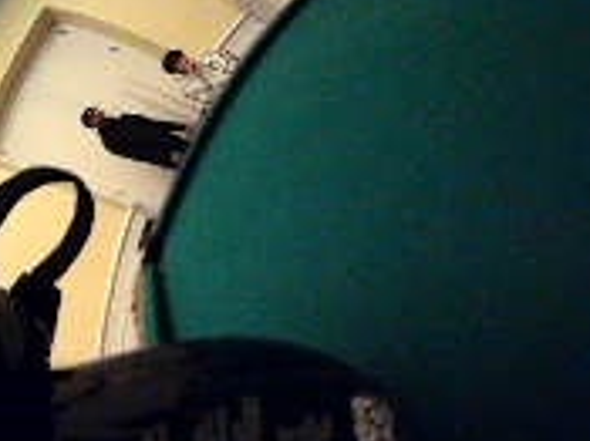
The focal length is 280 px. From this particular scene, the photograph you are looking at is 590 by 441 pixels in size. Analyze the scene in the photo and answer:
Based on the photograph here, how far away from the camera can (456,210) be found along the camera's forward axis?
0.135 meters

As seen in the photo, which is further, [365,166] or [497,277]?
[365,166]

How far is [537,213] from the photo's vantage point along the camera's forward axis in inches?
3.88

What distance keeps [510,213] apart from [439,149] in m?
0.064

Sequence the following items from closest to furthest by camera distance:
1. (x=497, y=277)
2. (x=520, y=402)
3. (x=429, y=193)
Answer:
(x=520, y=402) → (x=497, y=277) → (x=429, y=193)

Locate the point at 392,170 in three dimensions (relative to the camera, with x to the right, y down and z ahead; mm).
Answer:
(67, -36, 182)

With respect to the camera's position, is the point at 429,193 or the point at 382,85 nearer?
the point at 429,193

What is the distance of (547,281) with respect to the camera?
0.278ft

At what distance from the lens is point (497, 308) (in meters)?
0.099

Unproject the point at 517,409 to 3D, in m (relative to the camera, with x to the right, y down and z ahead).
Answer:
(0.096, 0.076, 0.071)

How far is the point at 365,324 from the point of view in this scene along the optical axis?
153 millimetres

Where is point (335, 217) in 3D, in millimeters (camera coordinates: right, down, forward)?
(31, -3, 210)

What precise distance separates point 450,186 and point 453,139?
0.035 meters

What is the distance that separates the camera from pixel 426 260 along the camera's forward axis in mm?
139

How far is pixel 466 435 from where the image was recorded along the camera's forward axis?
8.1 cm

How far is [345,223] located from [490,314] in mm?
118

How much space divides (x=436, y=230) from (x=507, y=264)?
45 millimetres

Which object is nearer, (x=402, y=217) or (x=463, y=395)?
(x=463, y=395)

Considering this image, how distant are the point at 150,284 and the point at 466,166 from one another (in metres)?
0.608

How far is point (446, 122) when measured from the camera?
0.525 ft

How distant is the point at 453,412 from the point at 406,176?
0.142m

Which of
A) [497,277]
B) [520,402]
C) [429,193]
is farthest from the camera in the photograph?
[429,193]

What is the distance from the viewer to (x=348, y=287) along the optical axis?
0.175m
